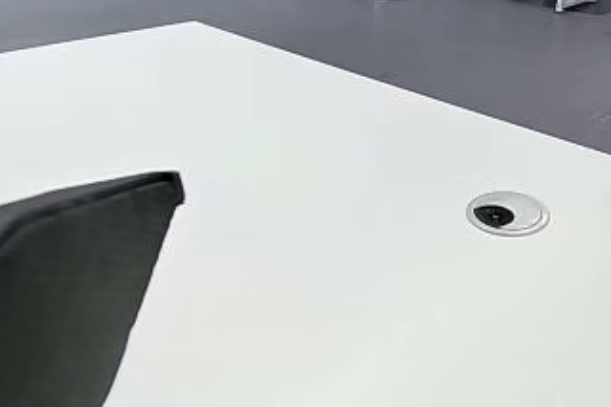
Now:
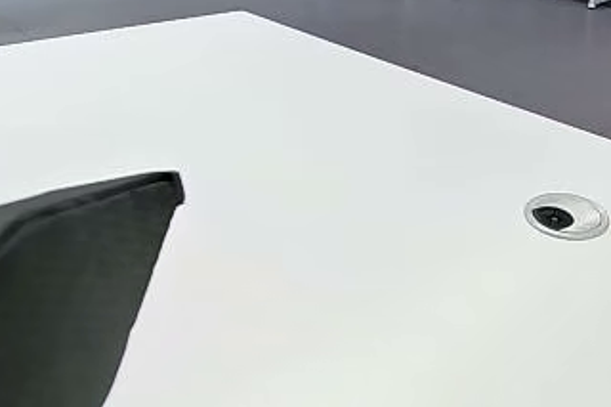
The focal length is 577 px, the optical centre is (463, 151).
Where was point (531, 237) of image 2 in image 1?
[473, 235]
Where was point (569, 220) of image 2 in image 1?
[510, 217]
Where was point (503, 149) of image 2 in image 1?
[451, 152]
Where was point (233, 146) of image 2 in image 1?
[179, 157]
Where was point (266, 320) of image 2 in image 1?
[200, 328]
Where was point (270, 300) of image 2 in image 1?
[206, 309]
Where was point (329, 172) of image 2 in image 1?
[275, 180]
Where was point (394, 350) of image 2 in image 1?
[328, 352]
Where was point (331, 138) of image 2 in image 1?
[279, 146]
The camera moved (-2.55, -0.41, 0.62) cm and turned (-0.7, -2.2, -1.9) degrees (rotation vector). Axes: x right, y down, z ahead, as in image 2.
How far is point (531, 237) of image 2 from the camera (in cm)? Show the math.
Same point in image 1: (473, 235)
Lens distortion: small
With the camera's turn undone = (473, 235) rotated by (0.7, 2.2, 1.9) degrees = (492, 229)
Shift in x = 492 − 531 = -39 px
Pixels from centre = 492 − 463 = 29 px
Depth = (focal length × move right − pixels from centre × move ahead) ÷ shift = (577 × (-2.55) − 29 × 0.62) ÷ (-39) = (-1471.35 − 17.98) ÷ (-39) = -1489.33 ÷ (-39) = 38.2 cm
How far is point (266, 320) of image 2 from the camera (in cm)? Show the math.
Same point in image 1: (200, 328)
Lens distortion: small
With the camera's turn undone = (200, 328) rotated by (0.7, 2.2, 1.9) degrees = (222, 309)
Shift in x = 222 − 266 = -44 px
Pixels from centre = 222 − 463 = -241 px
Depth = (focal length × move right − pixels from centre × move ahead) ÷ shift = (577 × (-2.55) − (-241) × 0.62) ÷ (-44) = (-1471.35 − (-149.42)) ÷ (-44) = -1321.93 ÷ (-44) = 30.0 cm
